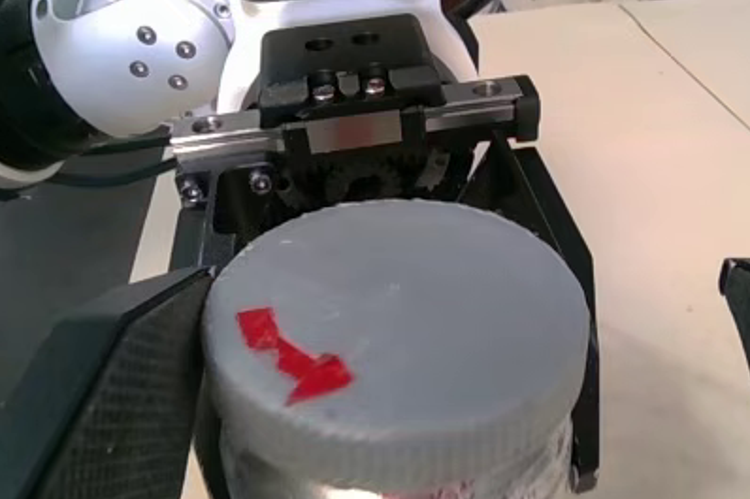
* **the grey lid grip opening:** 0.044 m
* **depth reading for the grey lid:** 0.091 m
